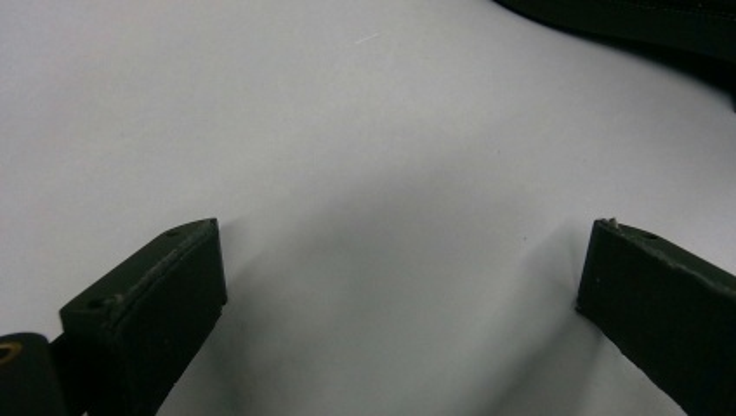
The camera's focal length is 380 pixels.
Query: The point at x=164, y=351 to the point at x=433, y=247, how far, in centimeters?
Result: 8.0
Query: How far into the scene is the point at x=247, y=132, counting from the camera, in centimeters?
Result: 14.1
Query: Distance from the point at x=247, y=132 to the point at x=332, y=19, in centimeters?
Result: 6.8
